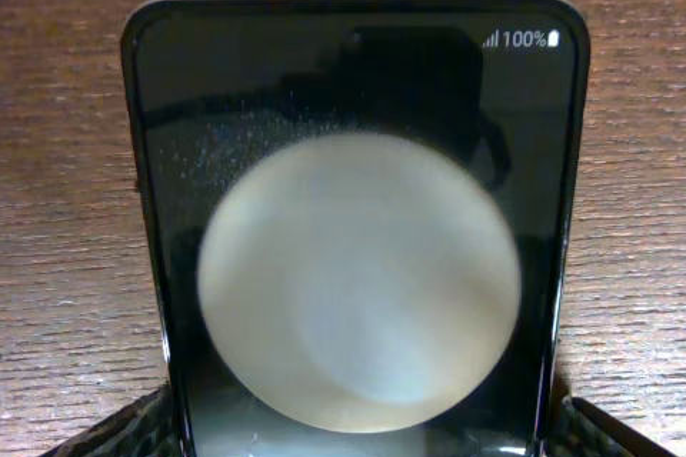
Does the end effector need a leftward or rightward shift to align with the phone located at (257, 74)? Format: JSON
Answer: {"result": "left"}
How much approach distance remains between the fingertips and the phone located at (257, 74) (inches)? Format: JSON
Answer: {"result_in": 0.4}
